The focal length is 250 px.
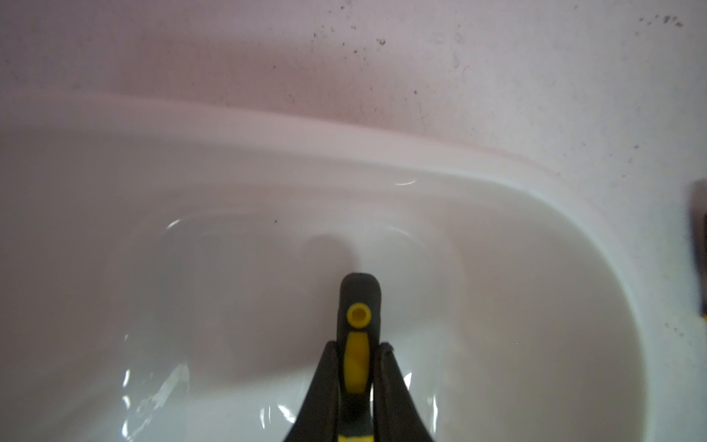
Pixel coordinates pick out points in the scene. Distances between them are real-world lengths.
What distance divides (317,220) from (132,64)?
0.09m

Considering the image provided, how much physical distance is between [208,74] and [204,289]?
0.268ft

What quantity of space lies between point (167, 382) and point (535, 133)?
0.19 meters

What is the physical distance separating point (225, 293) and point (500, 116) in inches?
5.60

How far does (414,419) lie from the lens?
0.197ft

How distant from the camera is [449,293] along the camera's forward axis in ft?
0.36

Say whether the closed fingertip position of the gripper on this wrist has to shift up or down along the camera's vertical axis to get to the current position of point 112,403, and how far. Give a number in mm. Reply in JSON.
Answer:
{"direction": "down", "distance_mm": 19}

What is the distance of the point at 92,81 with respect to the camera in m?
0.09

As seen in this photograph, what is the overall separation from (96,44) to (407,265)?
0.15 metres

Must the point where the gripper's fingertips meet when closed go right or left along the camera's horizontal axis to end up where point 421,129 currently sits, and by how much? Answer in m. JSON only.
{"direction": "right", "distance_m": 0.030}

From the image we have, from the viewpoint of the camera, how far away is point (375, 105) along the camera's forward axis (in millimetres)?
107

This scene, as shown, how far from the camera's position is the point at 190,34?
0.322ft

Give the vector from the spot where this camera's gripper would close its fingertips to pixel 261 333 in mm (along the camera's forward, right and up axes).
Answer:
(10, -40, 4)

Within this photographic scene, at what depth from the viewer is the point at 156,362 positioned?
100 millimetres

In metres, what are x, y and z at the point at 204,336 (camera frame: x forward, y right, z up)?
(0.102, -0.062, -0.046)

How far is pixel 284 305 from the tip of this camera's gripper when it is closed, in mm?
35

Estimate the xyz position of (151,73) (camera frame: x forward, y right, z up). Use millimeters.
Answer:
(97, -80, 53)

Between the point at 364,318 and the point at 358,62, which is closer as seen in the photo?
the point at 364,318

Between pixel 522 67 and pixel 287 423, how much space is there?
18.6 centimetres

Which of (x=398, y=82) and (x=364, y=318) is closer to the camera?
(x=364, y=318)

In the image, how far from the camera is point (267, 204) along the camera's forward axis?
0.10 metres

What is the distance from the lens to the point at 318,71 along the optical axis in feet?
0.34

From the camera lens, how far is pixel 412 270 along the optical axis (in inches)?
4.28

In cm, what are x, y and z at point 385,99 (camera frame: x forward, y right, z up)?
(10.8, 1.3, 4.8)

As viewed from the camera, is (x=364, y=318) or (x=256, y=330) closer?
(x=364, y=318)
